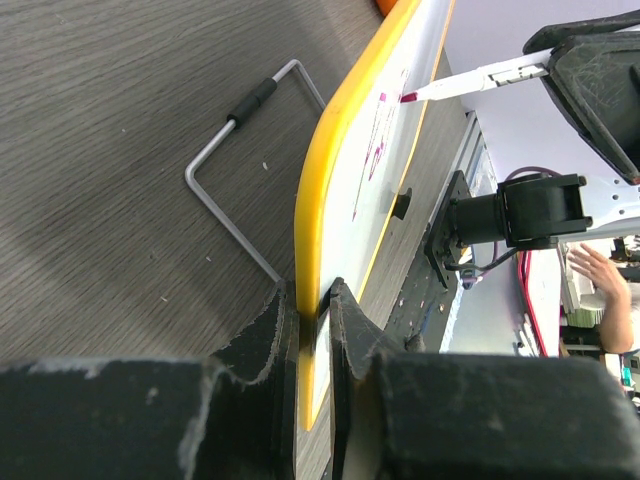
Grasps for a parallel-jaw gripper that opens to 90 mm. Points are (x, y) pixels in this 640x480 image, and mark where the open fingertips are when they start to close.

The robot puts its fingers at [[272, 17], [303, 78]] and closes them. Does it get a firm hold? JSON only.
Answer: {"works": false, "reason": "slips"}

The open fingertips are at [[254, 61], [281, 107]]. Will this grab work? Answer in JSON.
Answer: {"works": true}

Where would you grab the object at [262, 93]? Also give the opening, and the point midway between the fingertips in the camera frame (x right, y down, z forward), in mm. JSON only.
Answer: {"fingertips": [[244, 70], [273, 113]], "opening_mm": 33, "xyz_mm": [-42, -103, 269]}

